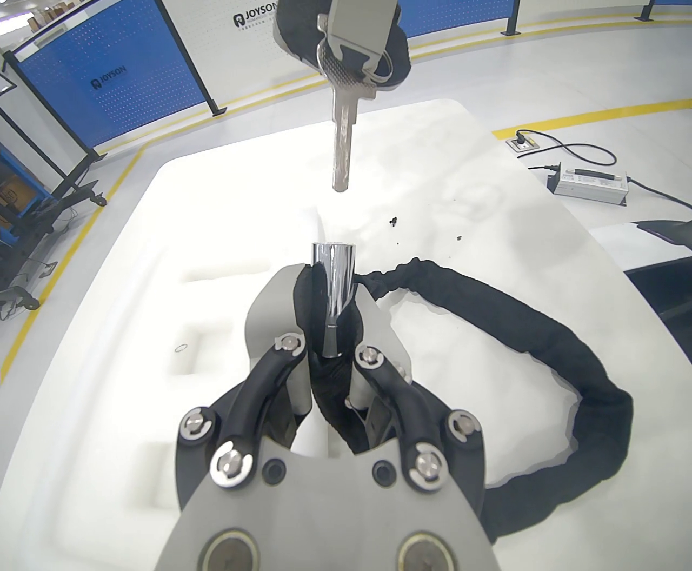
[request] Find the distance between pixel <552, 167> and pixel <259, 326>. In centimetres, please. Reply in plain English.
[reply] approx 151.3 centimetres
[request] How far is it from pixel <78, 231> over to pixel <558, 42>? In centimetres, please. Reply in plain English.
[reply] About 426.2 centimetres apart.
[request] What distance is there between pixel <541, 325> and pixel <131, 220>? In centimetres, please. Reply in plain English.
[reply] Estimated: 56.0 centimetres.
